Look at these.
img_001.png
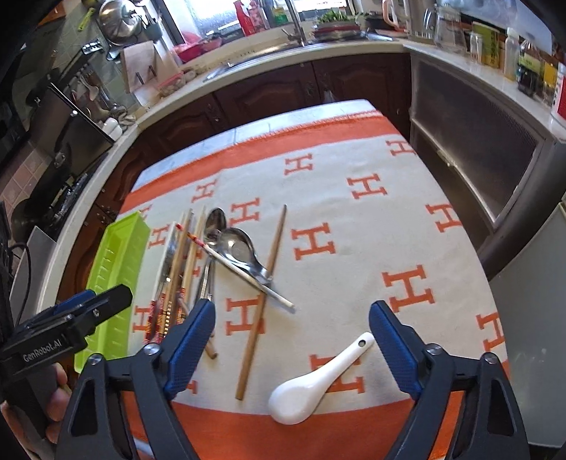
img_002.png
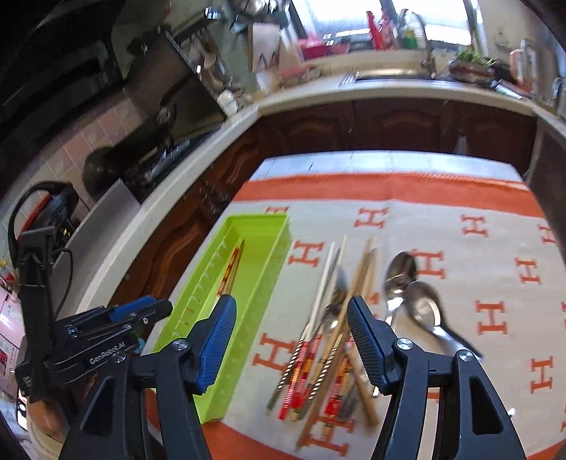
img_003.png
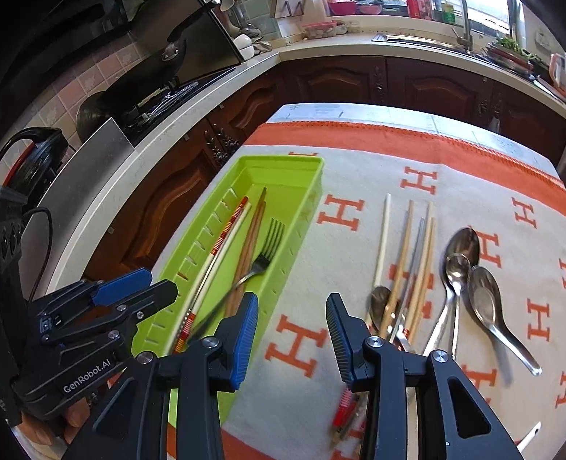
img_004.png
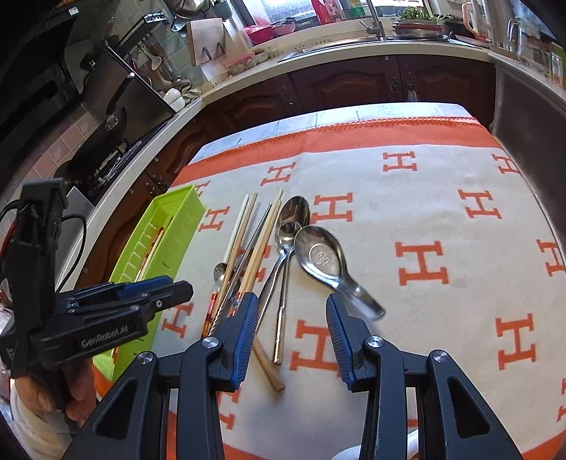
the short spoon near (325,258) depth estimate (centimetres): 20.6
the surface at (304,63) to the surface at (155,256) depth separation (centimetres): 33.3
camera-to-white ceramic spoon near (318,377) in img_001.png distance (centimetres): 15.5
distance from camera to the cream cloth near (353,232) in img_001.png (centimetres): 24.9
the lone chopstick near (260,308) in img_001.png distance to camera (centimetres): 22.4
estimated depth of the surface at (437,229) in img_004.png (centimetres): 17.9
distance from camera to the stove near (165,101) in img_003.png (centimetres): 49.2
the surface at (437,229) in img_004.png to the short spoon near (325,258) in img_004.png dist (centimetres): 11.7
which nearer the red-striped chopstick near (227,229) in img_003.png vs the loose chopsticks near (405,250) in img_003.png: loose chopsticks
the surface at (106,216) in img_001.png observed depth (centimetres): 53.9
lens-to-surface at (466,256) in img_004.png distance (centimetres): 15.1
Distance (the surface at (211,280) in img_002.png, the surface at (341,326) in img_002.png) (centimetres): 21.1
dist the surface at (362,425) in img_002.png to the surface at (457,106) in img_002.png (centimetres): 85.9
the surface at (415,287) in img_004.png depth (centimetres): 15.7
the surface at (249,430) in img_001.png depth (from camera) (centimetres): 14.9
